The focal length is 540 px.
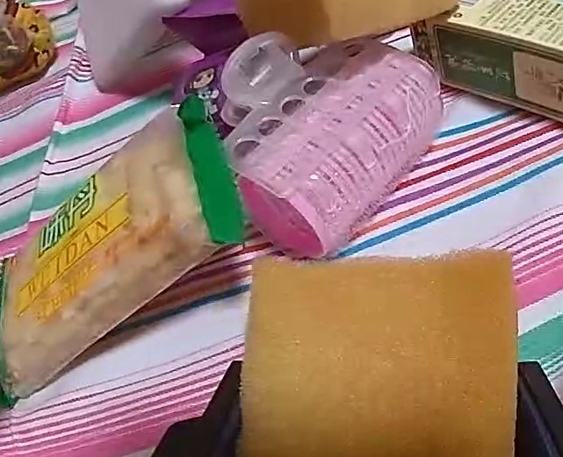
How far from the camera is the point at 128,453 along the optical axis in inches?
5.70

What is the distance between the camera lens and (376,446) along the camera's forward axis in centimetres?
9.4

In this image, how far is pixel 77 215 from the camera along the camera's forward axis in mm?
162

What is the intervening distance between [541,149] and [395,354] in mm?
100

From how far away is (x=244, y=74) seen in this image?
161 millimetres

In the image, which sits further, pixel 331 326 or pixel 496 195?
pixel 496 195

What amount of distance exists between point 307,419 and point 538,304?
7.2 cm

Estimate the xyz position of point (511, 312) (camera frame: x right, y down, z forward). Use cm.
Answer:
(4.5, 1.7, 10.0)

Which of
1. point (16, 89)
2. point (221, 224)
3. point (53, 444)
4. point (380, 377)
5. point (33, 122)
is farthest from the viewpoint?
point (16, 89)

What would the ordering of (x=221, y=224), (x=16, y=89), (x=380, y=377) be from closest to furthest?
(x=380, y=377) < (x=221, y=224) < (x=16, y=89)

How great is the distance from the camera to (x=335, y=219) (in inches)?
5.80

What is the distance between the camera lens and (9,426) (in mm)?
164

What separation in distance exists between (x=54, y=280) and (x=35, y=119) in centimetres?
17.1

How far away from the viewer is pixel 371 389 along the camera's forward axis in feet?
0.325

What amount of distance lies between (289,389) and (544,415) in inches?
1.96

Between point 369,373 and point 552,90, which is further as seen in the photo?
point 552,90

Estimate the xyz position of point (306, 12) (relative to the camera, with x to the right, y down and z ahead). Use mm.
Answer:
(6, -62, 147)

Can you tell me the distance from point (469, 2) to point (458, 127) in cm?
4.7

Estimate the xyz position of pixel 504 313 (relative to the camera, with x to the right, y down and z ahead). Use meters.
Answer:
(0.044, 0.017, 0.100)

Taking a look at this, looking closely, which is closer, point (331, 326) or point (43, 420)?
point (331, 326)

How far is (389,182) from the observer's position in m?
0.159

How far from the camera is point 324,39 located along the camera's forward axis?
0.149 m

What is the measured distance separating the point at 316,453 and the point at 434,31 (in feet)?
0.476
